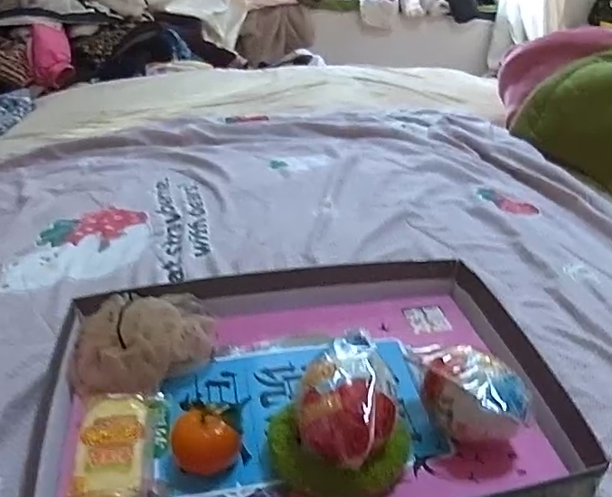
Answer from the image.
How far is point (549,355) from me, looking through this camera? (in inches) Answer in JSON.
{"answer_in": 14.6}

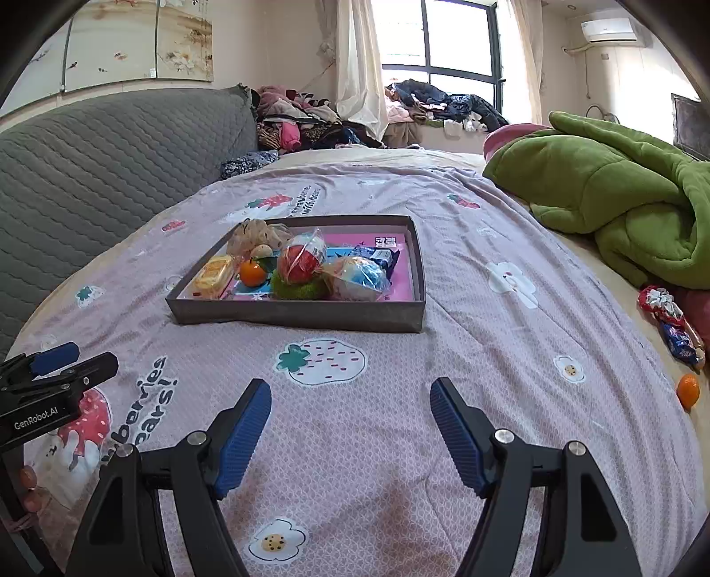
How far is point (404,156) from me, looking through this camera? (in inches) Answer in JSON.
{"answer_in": 45.0}

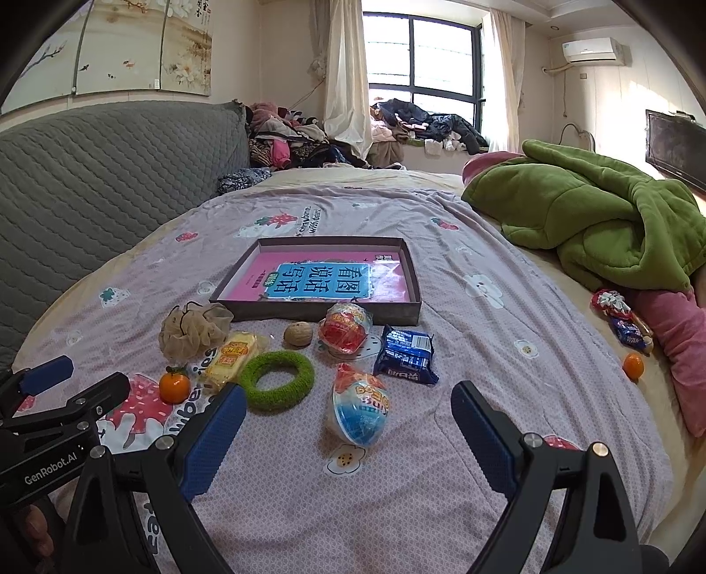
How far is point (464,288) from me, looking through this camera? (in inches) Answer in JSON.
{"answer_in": 16.6}

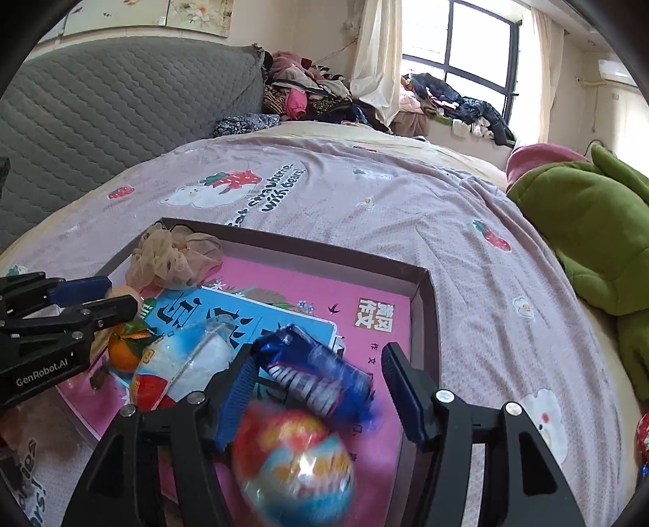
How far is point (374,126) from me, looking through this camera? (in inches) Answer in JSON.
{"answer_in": 66.4}

